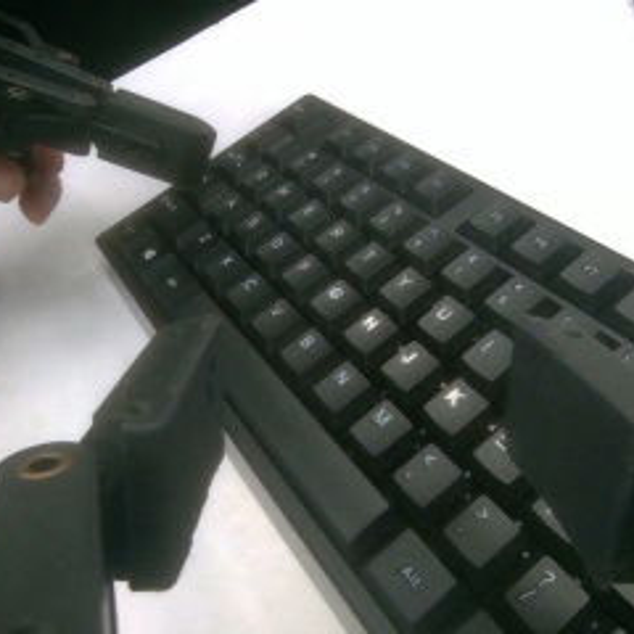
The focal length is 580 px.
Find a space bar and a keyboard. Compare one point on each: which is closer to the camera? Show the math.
Space bar: at (339, 495), depth ≈ 15.3 cm
Keyboard: at (373, 265), depth ≈ 19.7 cm
Depths: 15.3 < 19.7
Closer to the camera: space bar
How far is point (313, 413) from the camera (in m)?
0.178
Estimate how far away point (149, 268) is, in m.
0.236
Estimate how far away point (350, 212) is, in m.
0.219
